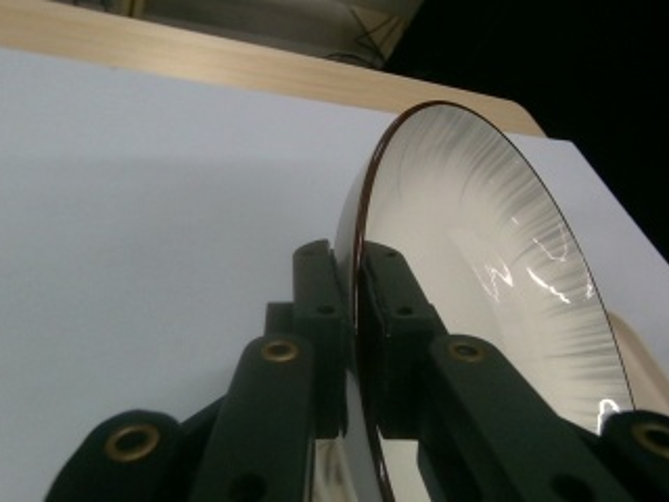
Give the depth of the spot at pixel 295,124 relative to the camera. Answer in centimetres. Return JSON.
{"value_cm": 37.6}

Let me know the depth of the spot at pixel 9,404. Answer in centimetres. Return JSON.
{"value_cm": 17.5}

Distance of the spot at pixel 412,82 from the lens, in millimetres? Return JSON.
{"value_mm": 587}

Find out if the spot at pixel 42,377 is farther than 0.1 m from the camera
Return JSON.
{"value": true}

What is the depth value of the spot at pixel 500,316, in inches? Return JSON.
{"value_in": 8.2}

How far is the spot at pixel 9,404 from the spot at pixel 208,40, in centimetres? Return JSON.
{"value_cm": 36.7}

